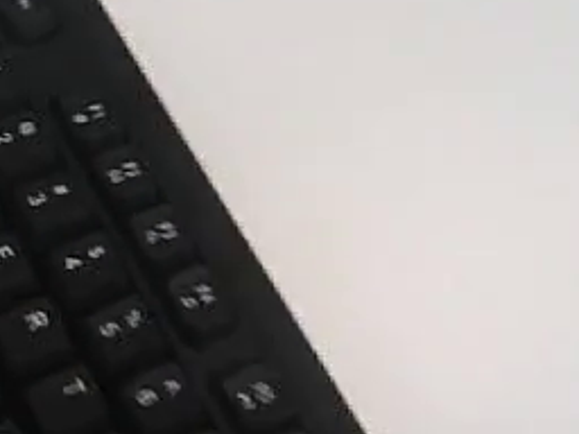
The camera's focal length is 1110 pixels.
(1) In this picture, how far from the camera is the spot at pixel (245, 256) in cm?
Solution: 26.8
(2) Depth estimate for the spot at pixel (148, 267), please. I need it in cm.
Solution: 25.9
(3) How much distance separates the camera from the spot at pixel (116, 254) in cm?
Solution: 25.9
